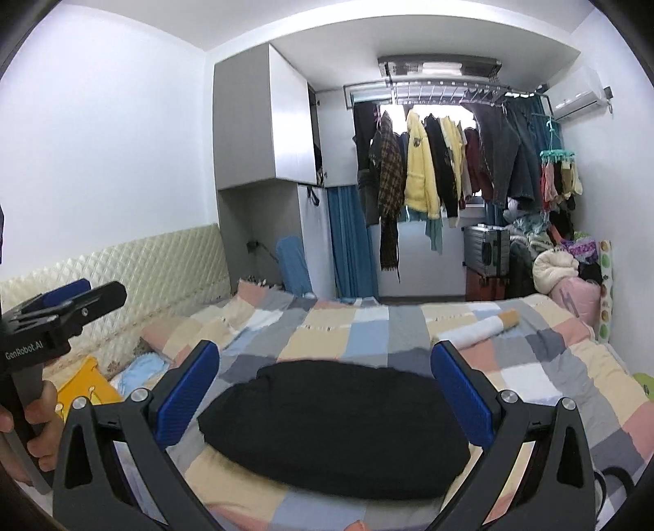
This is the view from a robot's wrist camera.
(1) For this photo, is the surface at (435, 255) or the surface at (343, 424) closer to the camera?
A. the surface at (343, 424)
B. the surface at (435, 255)
Solution: A.
(2) From the camera's viewpoint, is the surface at (428, 140) closer in than the surface at (390, 421)?
A. Yes
B. No
Solution: B.
(3) How far off is the surface at (397, 213) from whoever took this picture?
A. 0.69 metres
B. 1.45 metres
Solution: B.
(4) Q: distance between the surface at (498, 264) and the surface at (435, 255)?
A. 0.80 metres
B. 0.54 metres
C. 0.36 metres
Solution: A.
(5) Work out how far the surface at (387, 193) is from the camera's viewpoint.
A. 0.93 metres
B. 1.40 metres
Solution: B.
(6) What's the z-distance of the surface at (498, 264) from the camera?
A. 1.22 metres
B. 0.86 metres
C. 1.74 metres
Solution: C.
